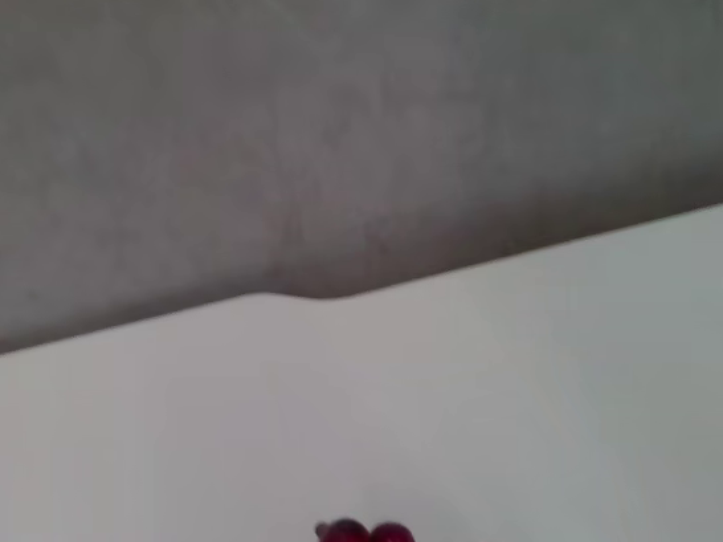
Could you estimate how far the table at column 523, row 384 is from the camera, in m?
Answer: 0.417m
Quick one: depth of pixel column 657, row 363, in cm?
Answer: 42.5cm
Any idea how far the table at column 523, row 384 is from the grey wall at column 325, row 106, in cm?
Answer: 17.5cm
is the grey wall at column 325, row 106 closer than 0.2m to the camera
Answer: no
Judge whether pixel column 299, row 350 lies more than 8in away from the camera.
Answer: yes
